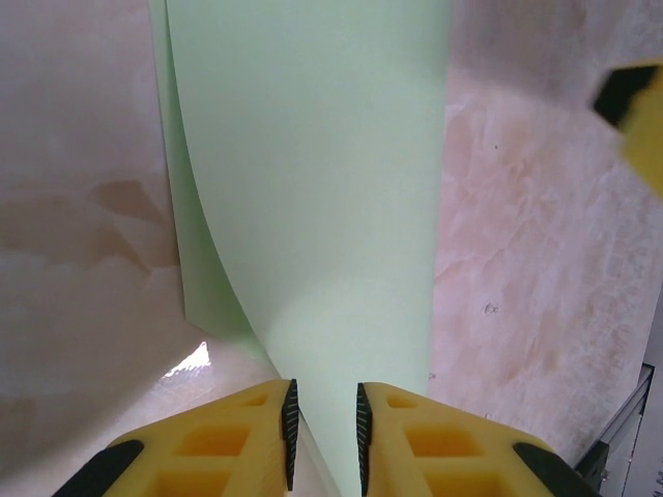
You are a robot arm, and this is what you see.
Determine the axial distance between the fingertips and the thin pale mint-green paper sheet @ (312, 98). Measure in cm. 4.7
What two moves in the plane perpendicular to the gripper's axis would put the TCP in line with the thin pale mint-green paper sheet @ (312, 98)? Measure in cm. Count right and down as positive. [-0.4, -6.1]
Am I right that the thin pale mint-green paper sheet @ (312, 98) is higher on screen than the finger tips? yes
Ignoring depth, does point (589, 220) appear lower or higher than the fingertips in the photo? higher
